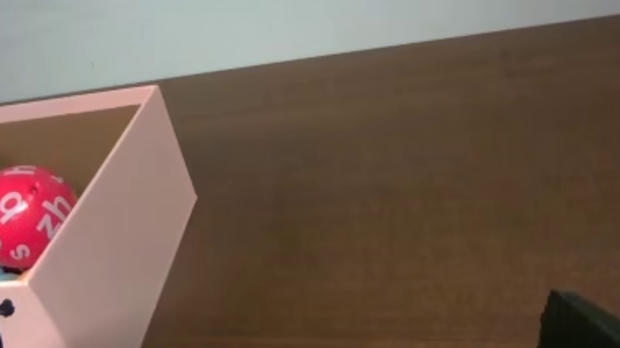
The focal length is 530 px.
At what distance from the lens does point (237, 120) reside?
524 millimetres

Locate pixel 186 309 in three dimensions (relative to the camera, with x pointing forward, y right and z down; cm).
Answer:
(33.4, -7.8, 8.4)

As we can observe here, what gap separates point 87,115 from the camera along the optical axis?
0.380m

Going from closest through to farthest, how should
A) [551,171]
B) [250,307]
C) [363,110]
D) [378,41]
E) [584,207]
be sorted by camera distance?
[250,307] → [584,207] → [551,171] → [363,110] → [378,41]

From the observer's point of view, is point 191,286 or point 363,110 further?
point 363,110

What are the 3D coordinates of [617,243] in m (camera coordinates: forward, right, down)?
(0.328, 0.176, 0.039)

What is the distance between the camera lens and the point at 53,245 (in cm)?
23.6

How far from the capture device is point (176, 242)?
1.252ft

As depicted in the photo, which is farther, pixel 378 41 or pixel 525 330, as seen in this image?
pixel 378 41

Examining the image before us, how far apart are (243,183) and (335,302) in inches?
5.85

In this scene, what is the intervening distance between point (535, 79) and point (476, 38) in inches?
4.43

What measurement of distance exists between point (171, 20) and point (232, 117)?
172 mm

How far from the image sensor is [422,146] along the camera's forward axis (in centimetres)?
43.7

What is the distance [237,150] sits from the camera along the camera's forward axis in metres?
0.479

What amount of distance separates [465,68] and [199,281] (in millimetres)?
342

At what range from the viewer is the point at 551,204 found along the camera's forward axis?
1.189 feet

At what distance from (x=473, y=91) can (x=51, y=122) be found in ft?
1.197

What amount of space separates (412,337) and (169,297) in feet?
0.499

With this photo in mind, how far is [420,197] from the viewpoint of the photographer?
1.274ft

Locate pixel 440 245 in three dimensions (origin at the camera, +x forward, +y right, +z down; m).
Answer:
(0.346, 0.080, 0.044)

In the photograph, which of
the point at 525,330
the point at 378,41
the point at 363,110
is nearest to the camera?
the point at 525,330

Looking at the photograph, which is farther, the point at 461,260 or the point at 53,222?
the point at 461,260

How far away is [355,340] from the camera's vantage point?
0.299 m
